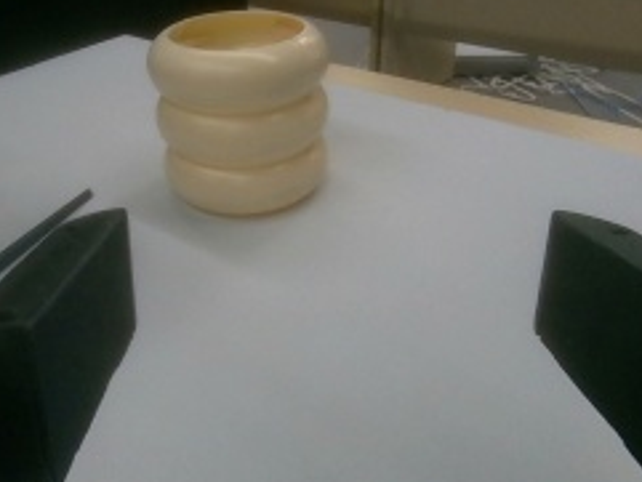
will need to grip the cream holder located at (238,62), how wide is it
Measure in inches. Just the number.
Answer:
3.7
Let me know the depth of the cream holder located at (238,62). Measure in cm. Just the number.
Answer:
29.2
